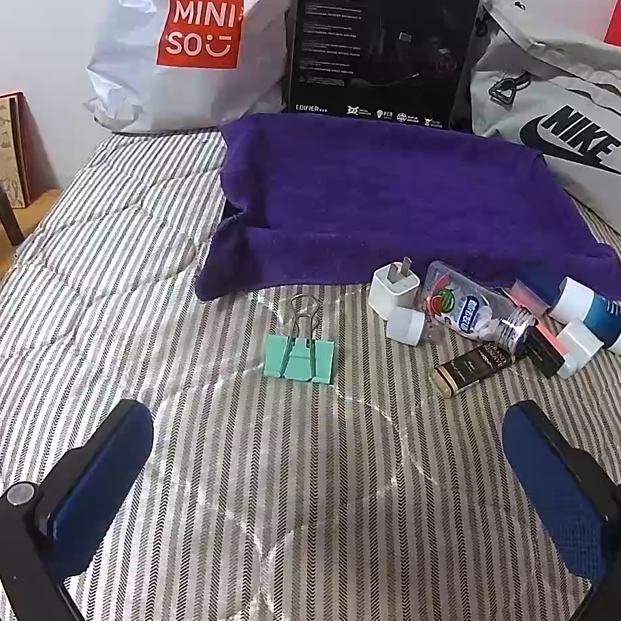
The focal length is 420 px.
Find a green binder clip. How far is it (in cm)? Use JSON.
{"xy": [303, 359], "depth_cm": 25.1}
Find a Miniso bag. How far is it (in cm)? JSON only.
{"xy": [190, 45], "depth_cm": 36.3}
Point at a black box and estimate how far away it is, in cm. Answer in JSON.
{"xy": [383, 27], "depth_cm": 41.6}
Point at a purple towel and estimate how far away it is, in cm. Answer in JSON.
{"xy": [326, 199], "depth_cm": 37.8}
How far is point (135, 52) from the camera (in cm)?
37.2
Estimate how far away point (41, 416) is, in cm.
20.8
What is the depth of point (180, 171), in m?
0.404
